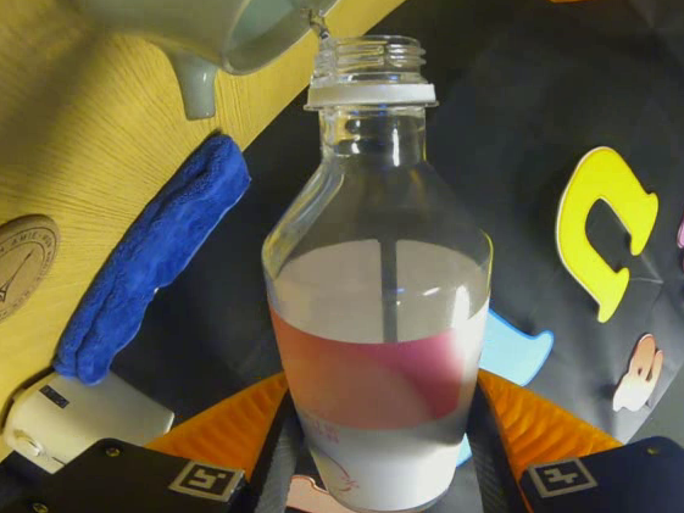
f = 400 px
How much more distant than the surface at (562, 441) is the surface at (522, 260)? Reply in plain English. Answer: The surface at (522, 260) is more remote from the camera than the surface at (562, 441) by 54.3 cm.
